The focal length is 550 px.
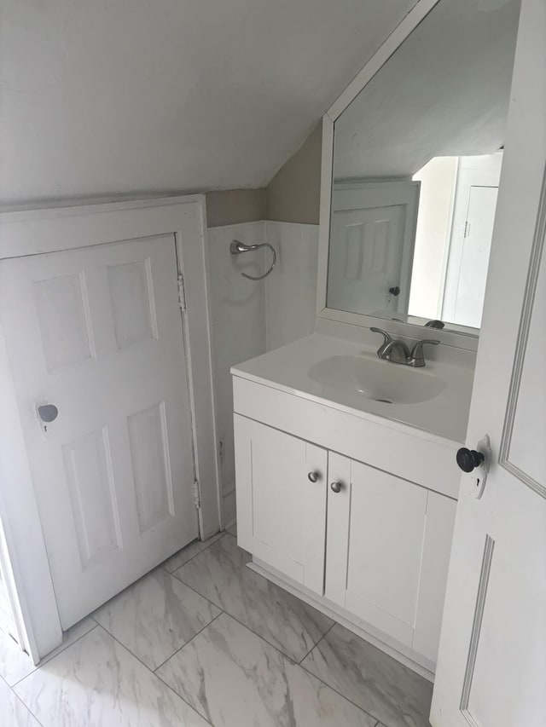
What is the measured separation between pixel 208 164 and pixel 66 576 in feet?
4.44

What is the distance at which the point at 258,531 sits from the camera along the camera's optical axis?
1.87m

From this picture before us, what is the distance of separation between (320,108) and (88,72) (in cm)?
84

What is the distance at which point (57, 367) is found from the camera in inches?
60.7

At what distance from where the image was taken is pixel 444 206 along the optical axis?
160 centimetres

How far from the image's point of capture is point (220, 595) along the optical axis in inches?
74.9

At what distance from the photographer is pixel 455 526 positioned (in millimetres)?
1202

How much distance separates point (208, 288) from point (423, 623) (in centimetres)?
122

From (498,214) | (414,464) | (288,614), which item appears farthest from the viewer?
(288,614)

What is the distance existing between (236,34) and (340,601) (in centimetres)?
157

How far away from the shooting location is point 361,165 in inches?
69.6

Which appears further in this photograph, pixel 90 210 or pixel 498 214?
pixel 90 210

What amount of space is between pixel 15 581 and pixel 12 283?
84cm

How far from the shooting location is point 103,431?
5.61 feet

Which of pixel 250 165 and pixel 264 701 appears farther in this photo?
pixel 250 165

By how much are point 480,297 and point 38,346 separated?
123cm

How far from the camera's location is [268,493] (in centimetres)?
177

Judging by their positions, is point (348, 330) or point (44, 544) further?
point (348, 330)

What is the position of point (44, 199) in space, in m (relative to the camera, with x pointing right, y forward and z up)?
(-0.59, 1.42, 0.43)

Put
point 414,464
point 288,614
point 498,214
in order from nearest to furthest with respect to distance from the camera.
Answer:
point 498,214 < point 414,464 < point 288,614

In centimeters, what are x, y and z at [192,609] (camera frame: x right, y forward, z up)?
(-27, 184, -83)

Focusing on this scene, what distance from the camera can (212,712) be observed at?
1.50 metres

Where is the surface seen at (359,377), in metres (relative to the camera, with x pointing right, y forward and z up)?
(0.28, 1.78, -0.05)
